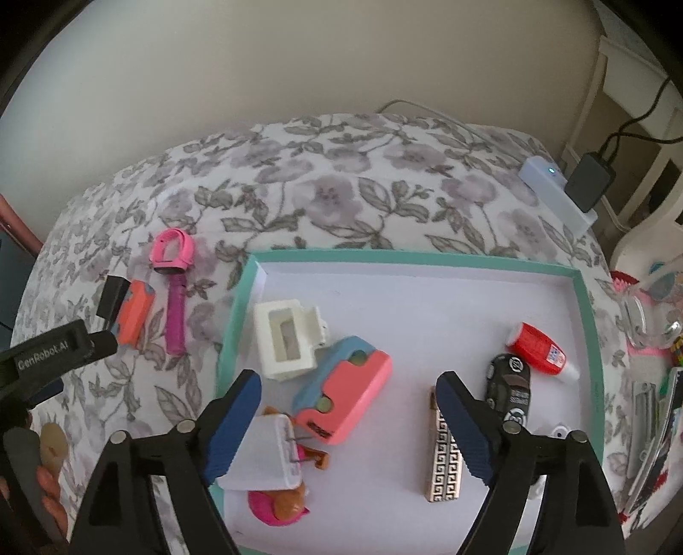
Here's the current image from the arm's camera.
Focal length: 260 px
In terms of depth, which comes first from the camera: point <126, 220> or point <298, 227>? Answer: point <298, 227>
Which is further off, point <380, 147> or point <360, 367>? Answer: point <380, 147>
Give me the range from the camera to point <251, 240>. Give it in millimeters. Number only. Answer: 234
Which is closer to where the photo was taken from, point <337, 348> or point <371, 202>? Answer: point <337, 348>
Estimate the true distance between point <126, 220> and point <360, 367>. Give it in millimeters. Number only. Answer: 422
